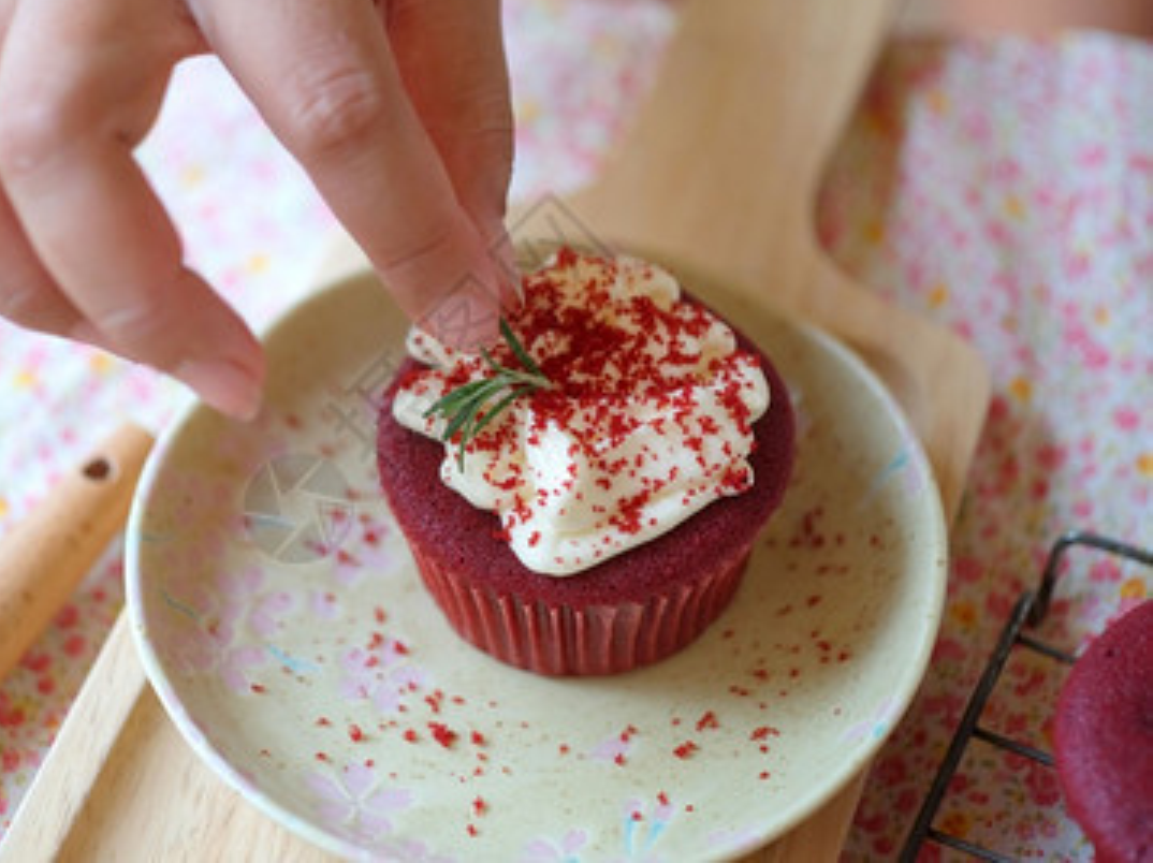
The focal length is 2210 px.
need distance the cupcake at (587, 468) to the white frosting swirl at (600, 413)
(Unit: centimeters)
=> Approximately 1.2cm
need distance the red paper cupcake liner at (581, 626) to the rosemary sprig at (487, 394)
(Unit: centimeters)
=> Approximately 4.3cm
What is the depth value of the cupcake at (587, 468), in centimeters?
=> Approximately 36.6cm
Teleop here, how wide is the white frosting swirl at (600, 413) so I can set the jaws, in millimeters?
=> Approximately 56mm
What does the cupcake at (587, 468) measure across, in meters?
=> Approximately 0.070m
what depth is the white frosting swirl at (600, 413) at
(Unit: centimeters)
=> Approximately 37.3cm
